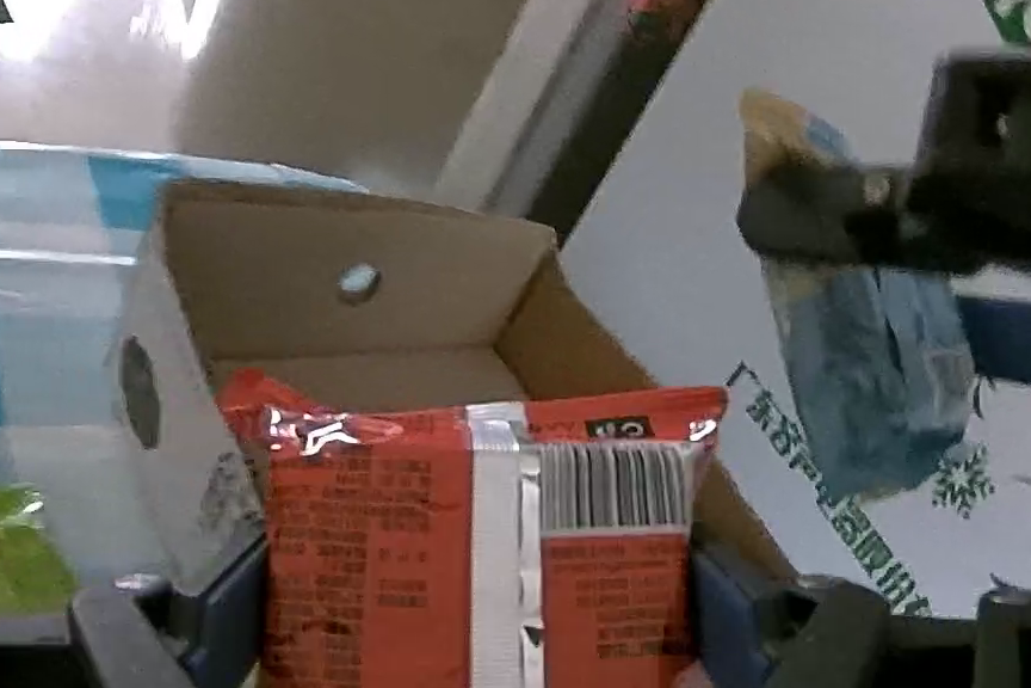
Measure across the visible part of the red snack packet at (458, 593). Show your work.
Physical size ≈ 6.0 cm
Opposite edges: (268, 597), (687, 589)
Apparent size = √((687 - 268)² + (597 - 589)²) = 419 px
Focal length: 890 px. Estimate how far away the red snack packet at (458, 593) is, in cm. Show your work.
Depth = focal length × physical size / apparent size = 890 × 6.0 / 419 = 12.7 cm
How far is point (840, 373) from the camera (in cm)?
15.5
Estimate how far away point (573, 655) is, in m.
0.117
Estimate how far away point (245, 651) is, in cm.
11.1
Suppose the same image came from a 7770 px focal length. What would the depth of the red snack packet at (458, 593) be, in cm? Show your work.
Depth = focal length × physical size / apparent size = 7770 × 6.0 / 419 = 111.3 cm
